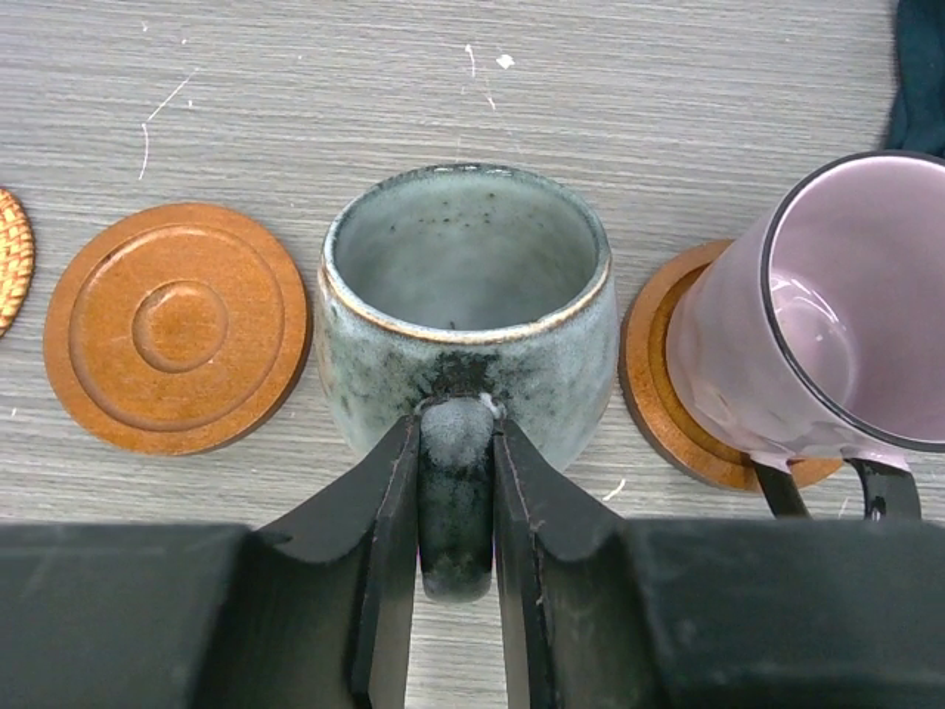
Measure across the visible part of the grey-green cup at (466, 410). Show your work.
Actual size: about 11.5 cm
Endpoints: (466, 164), (466, 598)
Size in the image = 598 - 164 = 434 px
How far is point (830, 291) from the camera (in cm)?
23.9
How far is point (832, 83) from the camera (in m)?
0.29
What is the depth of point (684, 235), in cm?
26.7
